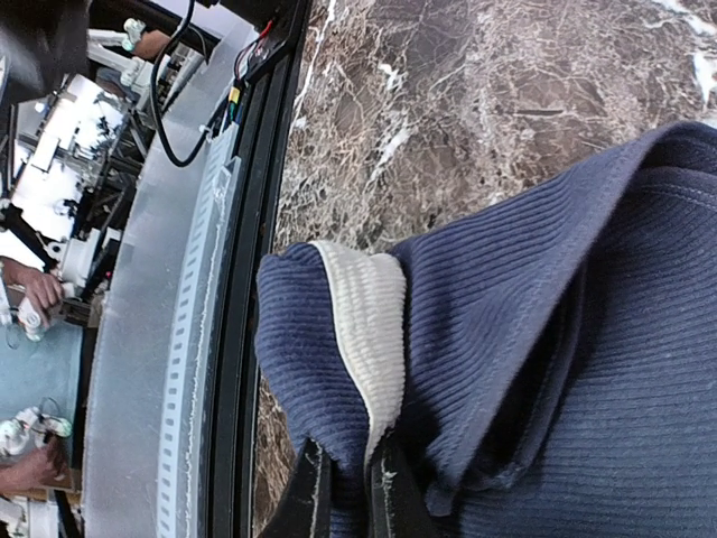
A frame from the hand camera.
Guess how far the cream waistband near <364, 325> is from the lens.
3.6 inches, roughly.
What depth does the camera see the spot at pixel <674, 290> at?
Its depth is about 2.4 inches.
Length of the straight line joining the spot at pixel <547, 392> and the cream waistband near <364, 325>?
Roughly 1.8 inches in a straight line.
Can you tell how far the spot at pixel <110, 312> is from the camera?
Roughly 20.5 inches.
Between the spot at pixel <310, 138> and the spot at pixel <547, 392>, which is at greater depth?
It would be the spot at pixel <310, 138>.
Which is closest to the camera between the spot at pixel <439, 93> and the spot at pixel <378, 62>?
That would be the spot at pixel <439, 93>.
